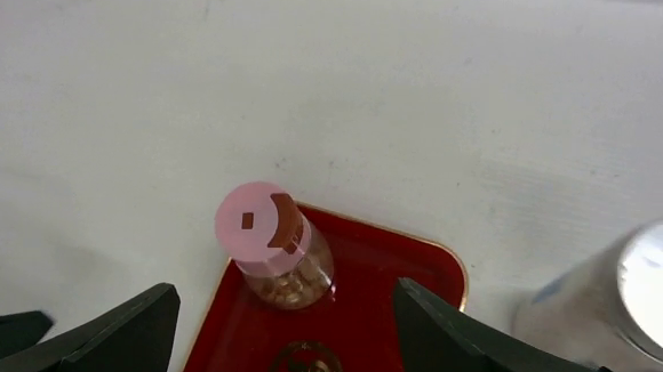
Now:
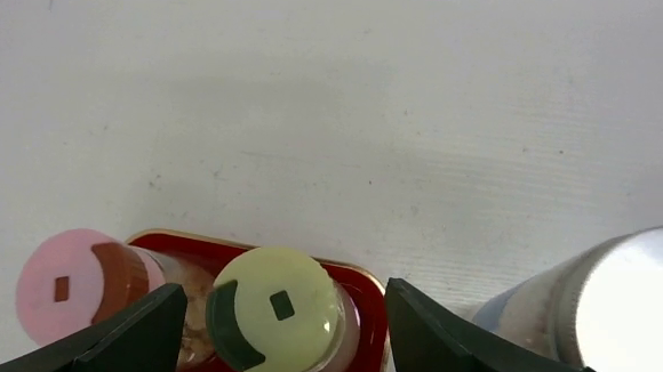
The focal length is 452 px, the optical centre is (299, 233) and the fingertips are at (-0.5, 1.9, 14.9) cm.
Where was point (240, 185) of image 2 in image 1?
[350, 173]
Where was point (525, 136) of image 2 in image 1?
[593, 161]
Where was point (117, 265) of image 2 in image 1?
[288, 209]
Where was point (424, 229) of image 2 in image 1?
[499, 226]
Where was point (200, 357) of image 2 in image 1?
[309, 300]
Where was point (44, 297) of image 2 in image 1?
[235, 224]
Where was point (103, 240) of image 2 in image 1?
[279, 190]
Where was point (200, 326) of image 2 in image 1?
[313, 277]
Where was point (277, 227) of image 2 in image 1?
[378, 208]
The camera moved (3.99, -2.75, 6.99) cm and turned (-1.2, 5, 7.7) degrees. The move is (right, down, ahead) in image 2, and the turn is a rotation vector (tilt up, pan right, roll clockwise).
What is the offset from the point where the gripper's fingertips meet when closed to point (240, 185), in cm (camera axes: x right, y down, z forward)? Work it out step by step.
Match in image 1: (350, 173)
Lens distortion: small
Without the rotation = (350, 173) rotated by (1.2, -5, -7.7) degrees = (301, 160)
Shift in x = 301 − 240 = 61 px
Pixels from centre = 301 − 299 = 2 px
Depth = (focal length × move right − pixels from centre × move ahead) ÷ shift = (452 × 3.99 − 2 × 6.99) ÷ 61 = (1803.48 − 13.98) ÷ 61 = 1789.5 ÷ 61 = 29.3 cm
Right of the camera = (x − centre x) × depth ÷ focal length = (240 − 299) × 29.3 ÷ 452 = -3.8 cm
Down from the camera = (y − centre y) × depth ÷ focal length = (185 − 233) × 29.3 ÷ 452 = -3.1 cm
From the fingertips = (right, down, depth) − fingertips = (-3.8, -3.1, 29.3) − (-0.5, 1.9, 14.9) = (-3.3, -5.0, 14.4) cm
Between the fingers? no
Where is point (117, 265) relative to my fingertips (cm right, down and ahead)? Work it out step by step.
Match in image 1: (288, 209)
Lens distortion: small
Without the rotation = (288, 209) rotated by (1.2, -5, -7.7) degrees = (245, 204)
Shift in x = 245 − 117 = 128 px
Pixels from centre = 245 − 299 = -54 px
Depth = (focal length × move right − pixels from centre × move ahead) ÷ shift = (452 × 3.99 − (-54) × 6.99) ÷ 128 = (1803.48 − (-377.46)) ÷ 128 = 2180.94 ÷ 128 = 17.0 cm
Right of the camera = (x − centre x) × depth ÷ focal length = (117 − 299) × 17.0 ÷ 452 = -6.8 cm
Down from the camera = (y − centre y) × depth ÷ focal length = (265 − 233) × 17.0 ÷ 452 = 1.2 cm
From the fingertips = (right, down, depth) − fingertips = (-6.8, 1.2, 17.0) − (-0.5, 1.9, 14.9) = (-6.3, -0.7, 2.1) cm
Between the fingers? no
